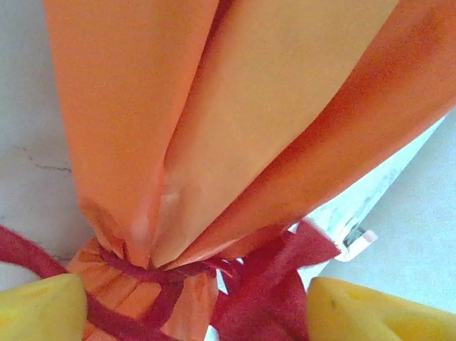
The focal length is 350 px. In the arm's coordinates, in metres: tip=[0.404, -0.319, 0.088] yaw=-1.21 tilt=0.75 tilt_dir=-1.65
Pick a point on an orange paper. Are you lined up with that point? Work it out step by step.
Orange paper: at (247, 110)
Going straight down, the gripper lands at: (142, 233)
Gap right in the image ≈ 0.026 m
Gap up in the image ≈ 0.041 m
Image right, in the arm's axes = (cos(yaw), sin(yaw)) = (cos(-1.21), sin(-1.21)) = (0.353, -0.936)
Image up, in the arm's axes = (-sin(yaw), cos(yaw)) = (0.936, 0.353)
Move = gap right × image right + gap up × image up = 0.026 × (0.353, -0.936) + 0.041 × (0.936, 0.353) = (0.048, -0.010) m
Goal = tip + move = (0.404, -0.319) + (0.048, -0.010) = (0.452, -0.329) m
Distance to move = √(0.048² + (-0.010)²) = 0.049 m
Lined up (within 0.02 m)? 0.049 ≥ 0.02, so no
